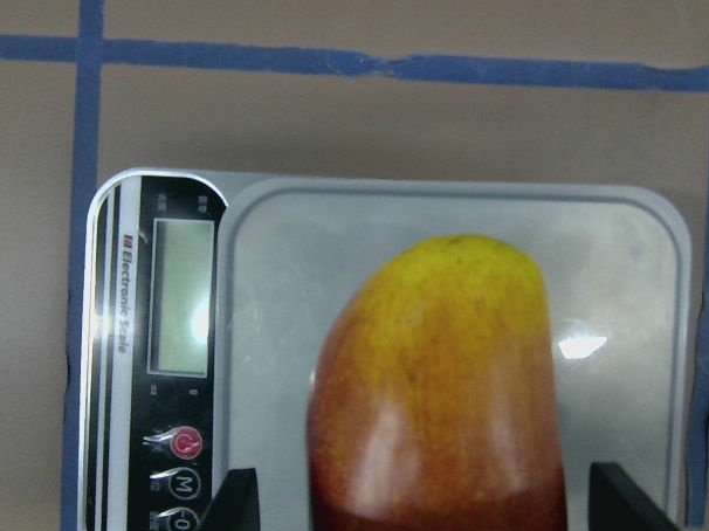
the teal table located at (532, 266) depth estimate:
Teal table not found
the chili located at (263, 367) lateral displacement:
Chili not found
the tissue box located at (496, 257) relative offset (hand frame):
Not in this picture
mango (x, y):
(440, 397)
